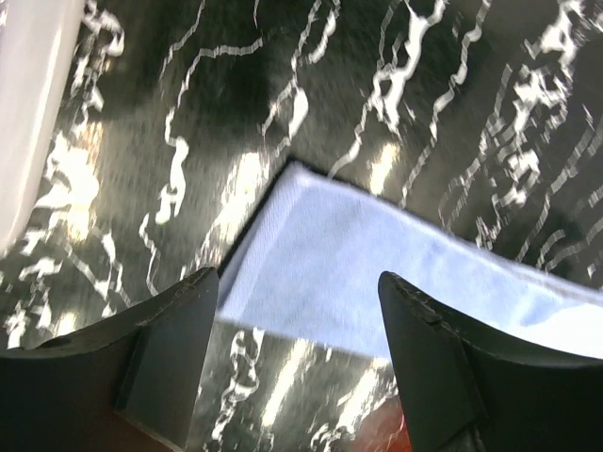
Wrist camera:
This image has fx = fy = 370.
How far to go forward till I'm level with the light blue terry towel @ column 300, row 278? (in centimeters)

About 6.3 centimetres.

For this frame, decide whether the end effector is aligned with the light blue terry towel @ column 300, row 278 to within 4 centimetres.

No.

